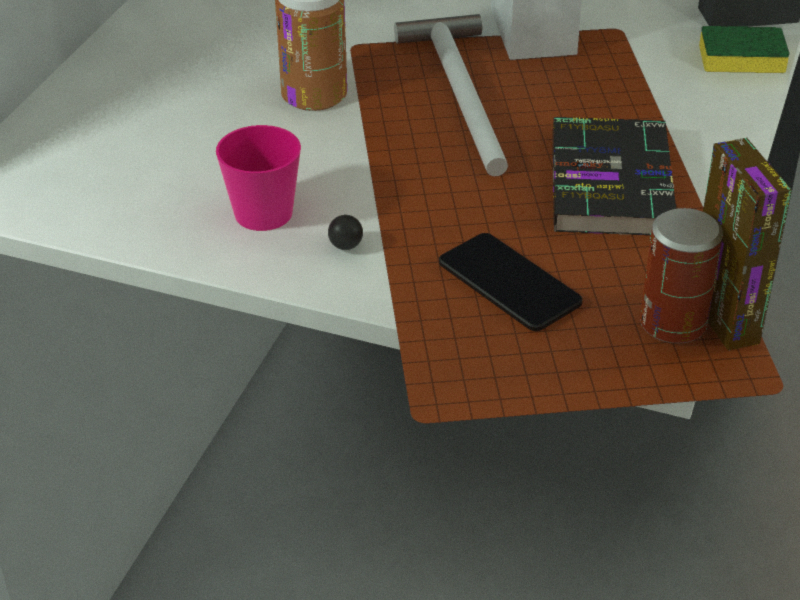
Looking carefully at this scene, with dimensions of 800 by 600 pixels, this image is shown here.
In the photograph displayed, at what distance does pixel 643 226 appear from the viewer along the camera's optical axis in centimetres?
156.5

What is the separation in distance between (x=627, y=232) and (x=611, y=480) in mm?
1046

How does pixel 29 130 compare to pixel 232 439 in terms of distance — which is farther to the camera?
pixel 232 439

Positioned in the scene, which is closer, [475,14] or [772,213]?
[772,213]

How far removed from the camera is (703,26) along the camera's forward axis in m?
1.851

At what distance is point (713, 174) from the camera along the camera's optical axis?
138.5 cm

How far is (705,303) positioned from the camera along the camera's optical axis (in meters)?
1.410

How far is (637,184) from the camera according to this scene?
160.0 centimetres

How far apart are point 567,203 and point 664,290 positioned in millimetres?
214

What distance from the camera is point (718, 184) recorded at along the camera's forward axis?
1.379 m

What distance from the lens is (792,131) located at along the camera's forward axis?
2.519m

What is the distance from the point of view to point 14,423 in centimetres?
193.0

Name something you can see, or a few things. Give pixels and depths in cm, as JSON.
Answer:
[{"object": "phone", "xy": [511, 281], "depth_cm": 149.9}, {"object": "cup", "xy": [260, 190], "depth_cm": 153.3}]

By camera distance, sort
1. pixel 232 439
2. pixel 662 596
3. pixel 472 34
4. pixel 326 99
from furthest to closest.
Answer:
pixel 232 439 > pixel 662 596 > pixel 472 34 > pixel 326 99

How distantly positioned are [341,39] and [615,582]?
1.084 m

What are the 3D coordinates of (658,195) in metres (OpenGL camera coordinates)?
(0.279, 0.113, -1.585)

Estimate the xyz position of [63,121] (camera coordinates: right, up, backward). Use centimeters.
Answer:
(-40.0, 21.2, -174.5)

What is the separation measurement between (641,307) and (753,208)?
0.586ft
